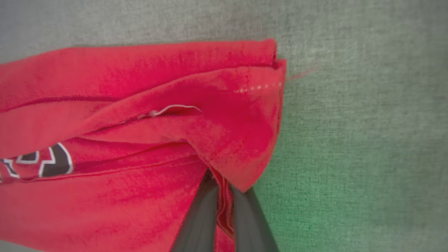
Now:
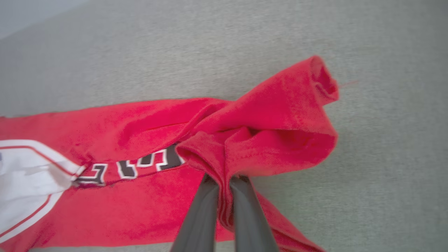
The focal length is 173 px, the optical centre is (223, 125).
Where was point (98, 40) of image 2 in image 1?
out of view
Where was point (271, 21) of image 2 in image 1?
out of view
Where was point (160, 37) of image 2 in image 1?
out of view
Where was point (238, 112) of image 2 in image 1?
moved
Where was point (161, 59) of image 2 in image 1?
out of view
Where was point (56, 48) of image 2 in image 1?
out of view
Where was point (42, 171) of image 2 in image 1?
out of view
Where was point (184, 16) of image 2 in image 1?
out of view
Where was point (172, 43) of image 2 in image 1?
out of view
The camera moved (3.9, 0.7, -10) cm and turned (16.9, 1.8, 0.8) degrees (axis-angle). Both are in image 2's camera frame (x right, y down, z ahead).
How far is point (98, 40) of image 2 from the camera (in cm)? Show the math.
Same point in image 1: out of view, so can't triangulate
Depth ≈ 24.3 cm
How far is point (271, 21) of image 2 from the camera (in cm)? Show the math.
Same point in image 1: out of view, so can't triangulate
Depth ≈ 19.9 cm
